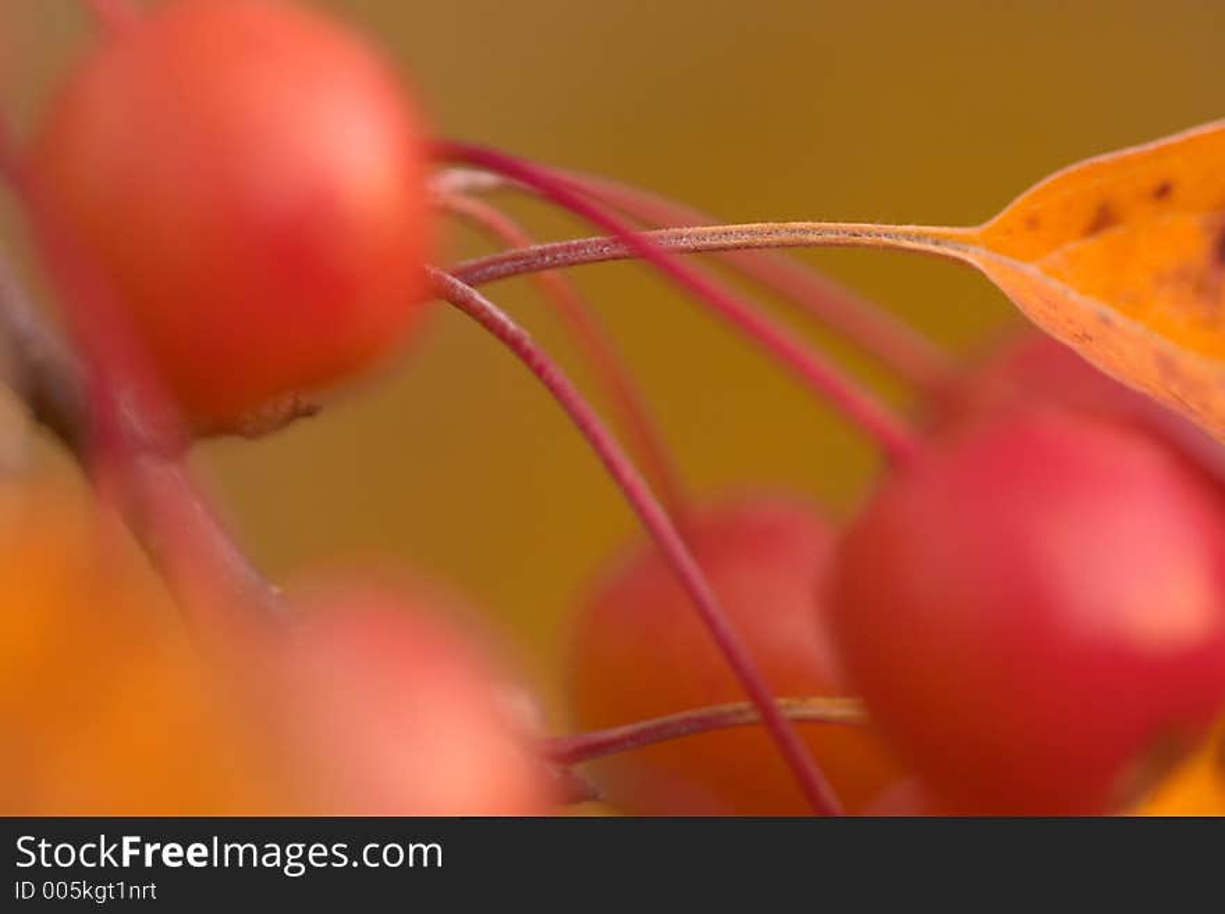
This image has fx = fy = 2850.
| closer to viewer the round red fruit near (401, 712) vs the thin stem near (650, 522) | the round red fruit |
